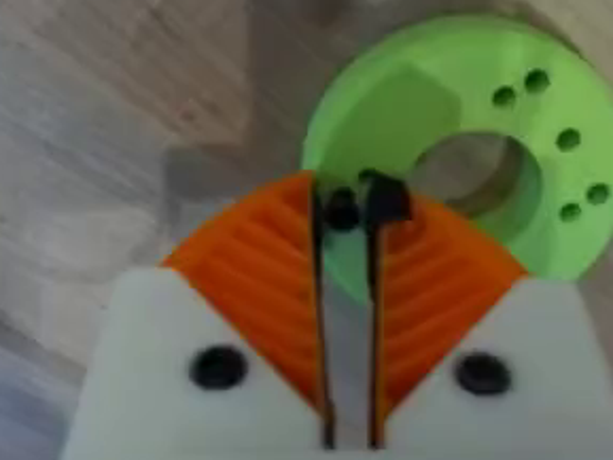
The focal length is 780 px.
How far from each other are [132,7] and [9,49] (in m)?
0.033

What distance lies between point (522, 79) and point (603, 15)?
0.115 feet

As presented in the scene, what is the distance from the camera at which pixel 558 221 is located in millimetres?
201

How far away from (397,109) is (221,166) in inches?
2.14

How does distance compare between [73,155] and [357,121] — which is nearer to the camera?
[357,121]

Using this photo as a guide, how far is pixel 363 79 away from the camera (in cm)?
18.6

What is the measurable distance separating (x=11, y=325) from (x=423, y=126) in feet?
0.448

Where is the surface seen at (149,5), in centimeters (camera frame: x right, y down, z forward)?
(-3.9, -5.6, 19.2)

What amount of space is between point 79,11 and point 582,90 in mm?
126

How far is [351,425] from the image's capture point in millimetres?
238

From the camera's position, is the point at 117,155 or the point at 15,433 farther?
the point at 15,433

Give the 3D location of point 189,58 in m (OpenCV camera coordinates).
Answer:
(-0.030, -0.045, 0.199)

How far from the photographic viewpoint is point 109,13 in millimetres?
192

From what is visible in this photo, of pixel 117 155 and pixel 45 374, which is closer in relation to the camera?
pixel 117 155

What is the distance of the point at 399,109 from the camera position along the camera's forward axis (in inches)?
7.41

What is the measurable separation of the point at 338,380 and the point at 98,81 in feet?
0.357

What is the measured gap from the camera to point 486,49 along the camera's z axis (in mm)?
183

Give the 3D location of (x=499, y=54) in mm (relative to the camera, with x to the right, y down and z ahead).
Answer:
(47, -43, 184)

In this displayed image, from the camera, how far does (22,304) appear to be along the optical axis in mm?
234

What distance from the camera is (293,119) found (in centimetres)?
20.9

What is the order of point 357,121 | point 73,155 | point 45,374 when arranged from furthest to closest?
1. point 45,374
2. point 73,155
3. point 357,121

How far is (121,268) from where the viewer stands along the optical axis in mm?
230

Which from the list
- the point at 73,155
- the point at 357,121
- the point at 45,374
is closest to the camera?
the point at 357,121
